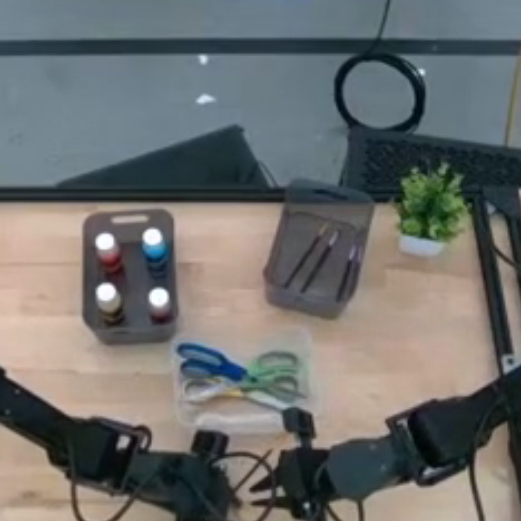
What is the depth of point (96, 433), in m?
0.826
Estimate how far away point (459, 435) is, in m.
0.746
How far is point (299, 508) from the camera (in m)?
0.813
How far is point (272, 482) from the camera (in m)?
0.850
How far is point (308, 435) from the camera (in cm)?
85.5
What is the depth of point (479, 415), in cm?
73.7
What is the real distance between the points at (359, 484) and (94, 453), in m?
0.304
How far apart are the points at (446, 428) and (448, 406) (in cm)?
2.4
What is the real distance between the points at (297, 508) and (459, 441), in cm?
19.8
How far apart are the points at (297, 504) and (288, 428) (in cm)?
8.6
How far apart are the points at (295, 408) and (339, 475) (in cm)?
9.7
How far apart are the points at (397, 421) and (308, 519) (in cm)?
15.6
